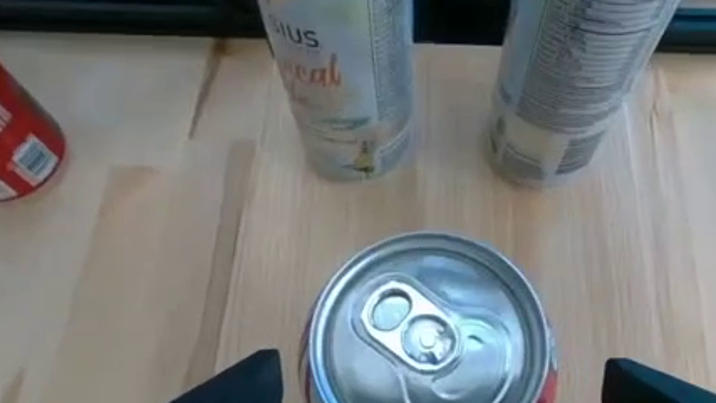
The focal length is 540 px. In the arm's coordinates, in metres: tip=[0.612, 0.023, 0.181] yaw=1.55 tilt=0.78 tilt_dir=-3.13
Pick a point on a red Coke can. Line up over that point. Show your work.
Red Coke can: pixel (433, 360)
Where the gripper would land: (450, 388)
Offset right in the image: about -0.003 m
Offset up in the image: about 0.006 m
Image right, in the arm's axes = (cos(yaw), sin(yaw)) = (cos(1.55), sin(1.55)) = (0.021, 1.000)
Image up, in the arm's axes = (-sin(yaw), cos(yaw)) = (-1.000, 0.021)
Move = offset right * image right + offset up * image up = -0.003 * (0.021, 1.000) + 0.006 * (-1.000, 0.021) = (-0.006, -0.003) m
Target = tip + move = (0.612, 0.023) + (-0.006, -0.003) = (0.606, 0.020) m
Distance to move = sqrt((-0.006)^2 + (-0.003)^2) = 0.007 m
Lined up before the move (within 0.02 m)? 0.007 < 0.02, so yes
